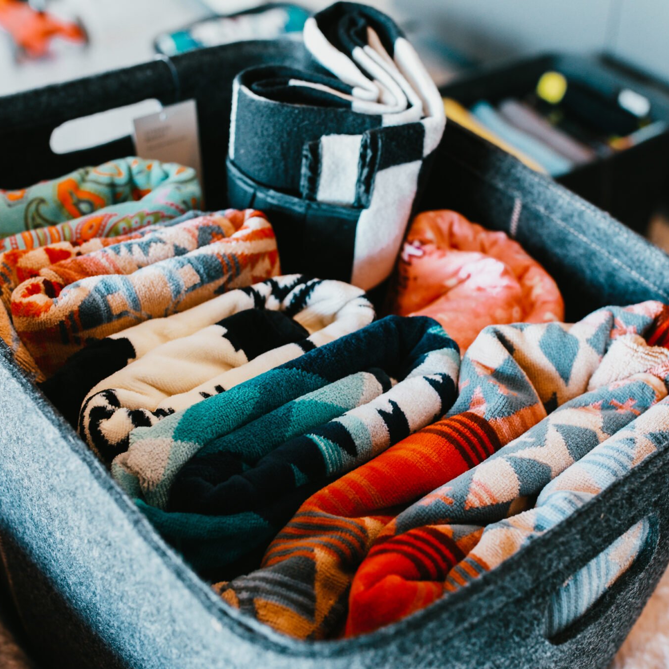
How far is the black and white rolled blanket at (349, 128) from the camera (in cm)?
66.7
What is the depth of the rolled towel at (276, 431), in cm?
46.1
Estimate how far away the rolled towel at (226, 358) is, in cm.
52.5
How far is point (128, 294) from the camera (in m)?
0.57
